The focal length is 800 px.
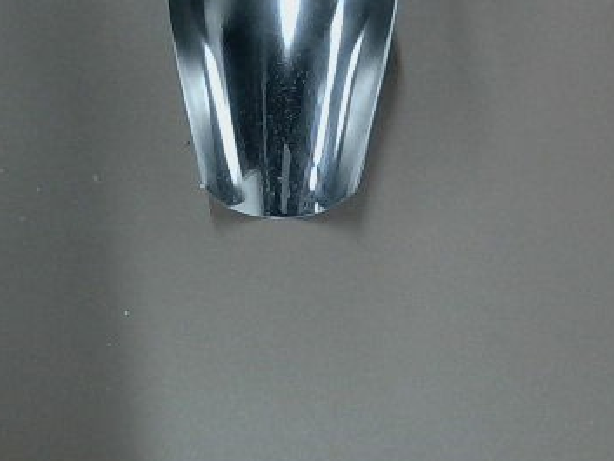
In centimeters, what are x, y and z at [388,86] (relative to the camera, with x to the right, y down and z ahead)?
(3.7, -6.6, 36.9)

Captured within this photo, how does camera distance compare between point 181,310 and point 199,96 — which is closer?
point 199,96

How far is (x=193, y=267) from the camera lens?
1.206ft

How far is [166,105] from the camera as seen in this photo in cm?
36.6

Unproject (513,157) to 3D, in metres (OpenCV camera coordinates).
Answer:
(0.095, -0.034, 0.372)

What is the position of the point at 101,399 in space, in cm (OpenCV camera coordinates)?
(-9.4, 7.7, 36.7)

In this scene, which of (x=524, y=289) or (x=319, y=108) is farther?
(x=524, y=289)

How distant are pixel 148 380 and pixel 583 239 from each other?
0.209m

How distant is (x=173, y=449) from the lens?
0.369 meters

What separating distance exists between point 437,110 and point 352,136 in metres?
0.050

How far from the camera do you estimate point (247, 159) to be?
0.344 m

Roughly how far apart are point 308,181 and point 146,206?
0.077 meters

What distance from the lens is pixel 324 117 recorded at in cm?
34.1

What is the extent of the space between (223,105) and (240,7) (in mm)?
41

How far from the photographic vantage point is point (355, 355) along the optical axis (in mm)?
371

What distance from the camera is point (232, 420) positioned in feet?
1.212

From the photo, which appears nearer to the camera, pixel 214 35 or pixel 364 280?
pixel 214 35

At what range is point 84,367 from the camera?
0.366 metres

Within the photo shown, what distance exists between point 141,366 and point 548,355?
18.6cm

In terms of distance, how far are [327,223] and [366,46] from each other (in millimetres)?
83

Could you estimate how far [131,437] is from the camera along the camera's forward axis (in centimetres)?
36.8
